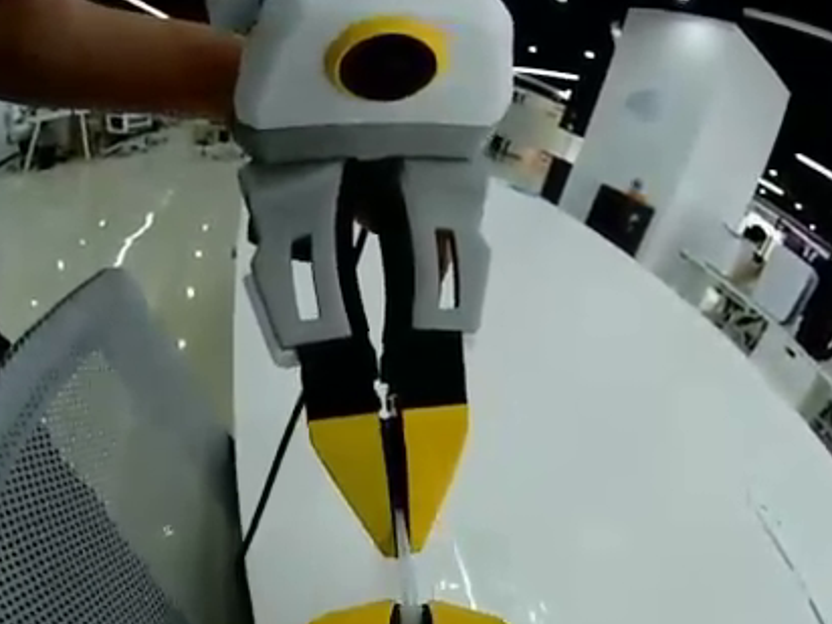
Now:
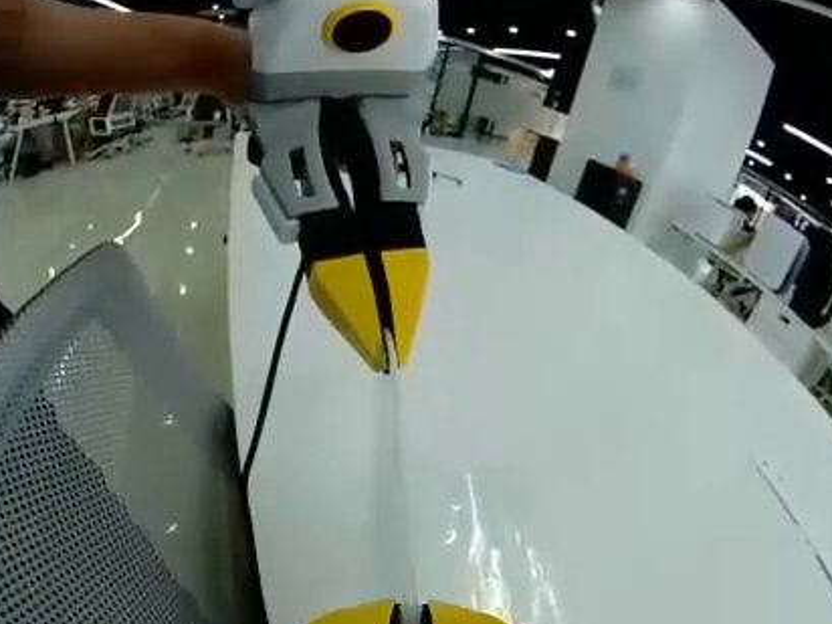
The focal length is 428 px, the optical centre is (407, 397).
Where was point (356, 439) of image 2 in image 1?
hidden
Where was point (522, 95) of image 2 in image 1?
[537, 115]
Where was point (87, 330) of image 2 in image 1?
[86, 360]
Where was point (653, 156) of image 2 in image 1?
[666, 182]
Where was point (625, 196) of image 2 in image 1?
[636, 223]
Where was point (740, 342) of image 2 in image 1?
[743, 377]
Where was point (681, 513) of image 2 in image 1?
[673, 558]
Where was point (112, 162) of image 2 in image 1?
[126, 160]
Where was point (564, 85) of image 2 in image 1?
[580, 107]
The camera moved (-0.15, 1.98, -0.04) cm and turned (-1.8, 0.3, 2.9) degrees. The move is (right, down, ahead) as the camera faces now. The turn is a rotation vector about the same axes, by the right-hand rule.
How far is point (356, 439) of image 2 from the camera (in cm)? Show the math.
Match in image 1: hidden, so can't triangulate
Estimated depth ≈ 32.4 cm
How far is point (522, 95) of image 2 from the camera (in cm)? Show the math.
Match in image 1: (537, 115)
Lens distortion: too large to triangulate
Estimated depth ≈ 455.9 cm
